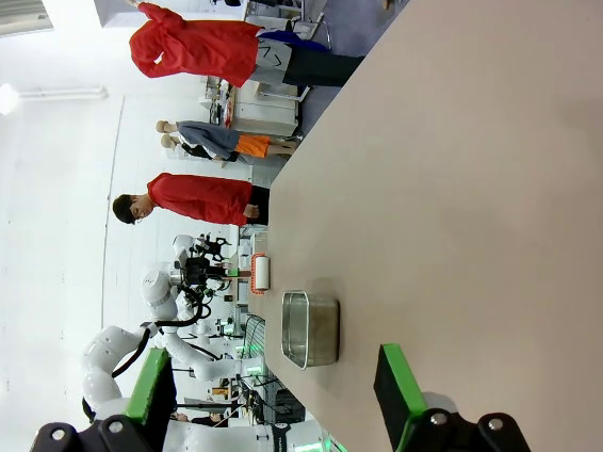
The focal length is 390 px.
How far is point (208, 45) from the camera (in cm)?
207.6
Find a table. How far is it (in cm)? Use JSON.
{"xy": [474, 183], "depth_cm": 30.5}
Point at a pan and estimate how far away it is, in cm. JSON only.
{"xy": [310, 331], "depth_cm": 57.4}
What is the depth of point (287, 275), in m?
0.988
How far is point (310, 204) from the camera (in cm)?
80.1
